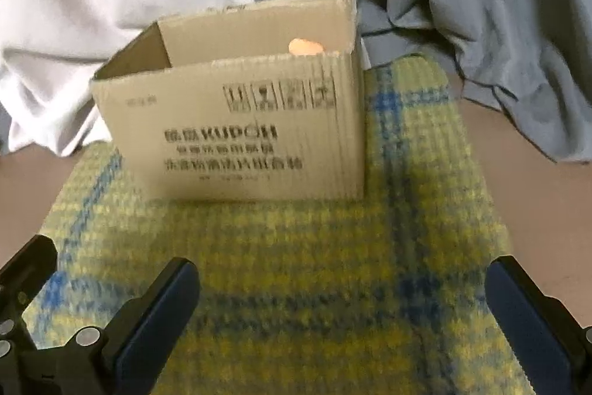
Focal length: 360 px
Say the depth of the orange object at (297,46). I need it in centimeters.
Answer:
35.5 cm
